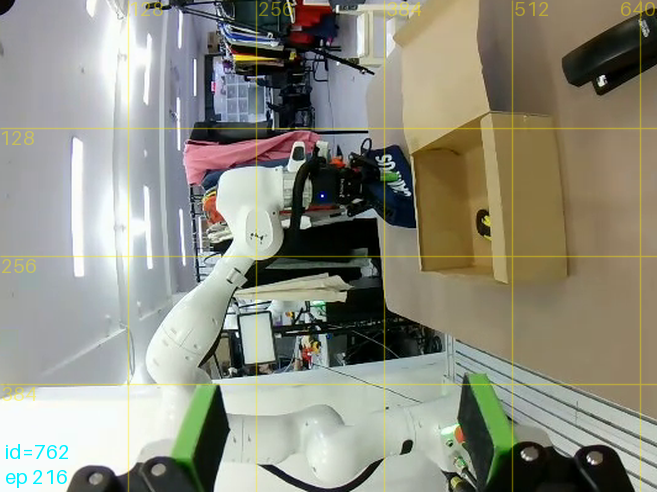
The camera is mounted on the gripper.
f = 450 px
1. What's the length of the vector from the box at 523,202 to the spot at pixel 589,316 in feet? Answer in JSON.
{"estimate_ft": 0.5}
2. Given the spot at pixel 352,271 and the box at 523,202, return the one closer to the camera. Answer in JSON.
{"estimate": "box at 523,202"}
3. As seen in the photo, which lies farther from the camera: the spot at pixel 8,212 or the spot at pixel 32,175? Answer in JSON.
{"estimate": "spot at pixel 32,175"}
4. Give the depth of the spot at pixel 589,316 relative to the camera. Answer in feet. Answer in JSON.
{"estimate_ft": 1.4}
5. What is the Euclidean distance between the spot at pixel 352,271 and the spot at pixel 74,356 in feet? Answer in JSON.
{"estimate_ft": 7.1}
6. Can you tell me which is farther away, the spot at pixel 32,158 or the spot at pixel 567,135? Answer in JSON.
{"estimate": "spot at pixel 32,158"}
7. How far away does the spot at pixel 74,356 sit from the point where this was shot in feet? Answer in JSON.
{"estimate_ft": 9.3}
